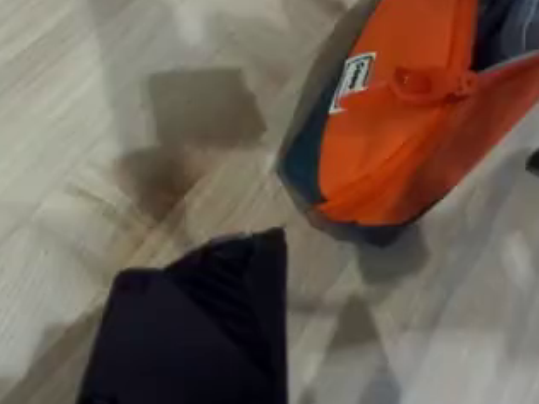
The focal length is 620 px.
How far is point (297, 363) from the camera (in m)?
0.312
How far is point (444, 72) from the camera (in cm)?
28.1
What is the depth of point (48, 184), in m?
0.289
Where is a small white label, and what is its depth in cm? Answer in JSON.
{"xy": [359, 63], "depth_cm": 33.4}
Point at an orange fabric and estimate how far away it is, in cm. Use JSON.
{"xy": [417, 126], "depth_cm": 28.4}
